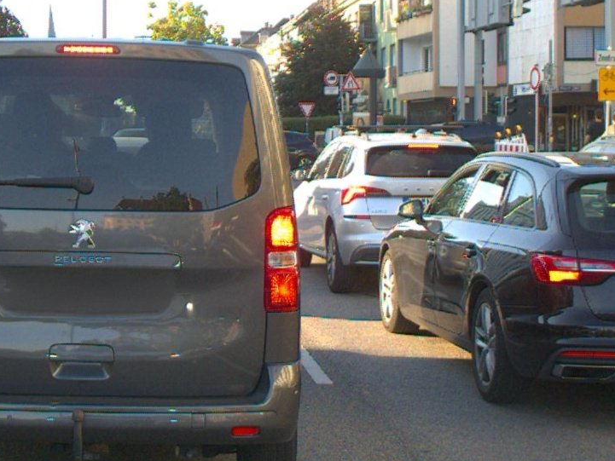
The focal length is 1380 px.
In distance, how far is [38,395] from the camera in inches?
212

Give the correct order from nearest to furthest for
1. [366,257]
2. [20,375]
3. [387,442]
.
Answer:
[20,375]
[387,442]
[366,257]

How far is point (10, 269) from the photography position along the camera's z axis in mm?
5390

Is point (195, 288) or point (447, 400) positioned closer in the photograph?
point (195, 288)

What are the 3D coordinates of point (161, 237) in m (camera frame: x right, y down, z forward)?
(-0.58, 0.03, 5.48)

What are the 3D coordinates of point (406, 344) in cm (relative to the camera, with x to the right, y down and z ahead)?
(73, 81, 1055)

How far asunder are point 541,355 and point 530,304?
0.29 m

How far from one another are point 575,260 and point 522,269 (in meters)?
0.30

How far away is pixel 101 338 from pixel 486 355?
3.73 metres

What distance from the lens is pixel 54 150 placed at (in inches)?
218

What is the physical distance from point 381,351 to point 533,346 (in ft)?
8.37

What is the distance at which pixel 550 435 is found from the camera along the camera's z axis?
7.55m

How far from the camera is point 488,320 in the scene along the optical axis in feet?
28.3

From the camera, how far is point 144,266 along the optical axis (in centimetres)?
545

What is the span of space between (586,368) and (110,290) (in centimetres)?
317

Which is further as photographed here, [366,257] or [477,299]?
[366,257]

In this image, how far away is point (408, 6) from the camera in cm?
7118

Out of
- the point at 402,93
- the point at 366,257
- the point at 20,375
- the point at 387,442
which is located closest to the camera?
the point at 20,375

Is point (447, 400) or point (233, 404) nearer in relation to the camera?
point (233, 404)

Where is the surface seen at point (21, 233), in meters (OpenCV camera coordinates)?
(-1.13, 0.01, 5.40)

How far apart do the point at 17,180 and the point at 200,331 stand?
94 centimetres

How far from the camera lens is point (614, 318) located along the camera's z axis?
755cm

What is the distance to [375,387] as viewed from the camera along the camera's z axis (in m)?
8.76
